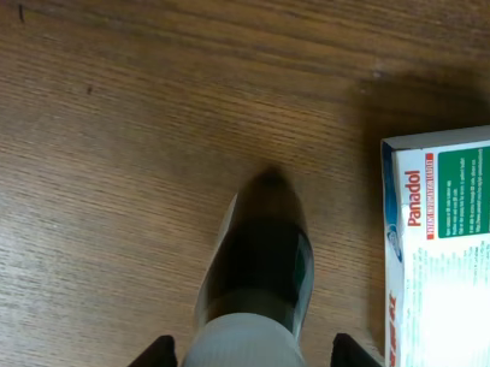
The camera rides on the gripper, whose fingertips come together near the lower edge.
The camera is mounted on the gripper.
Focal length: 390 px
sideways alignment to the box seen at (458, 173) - right by 7.4 cm
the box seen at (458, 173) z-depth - 14.3 cm
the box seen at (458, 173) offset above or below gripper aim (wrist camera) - up by 2.4 cm
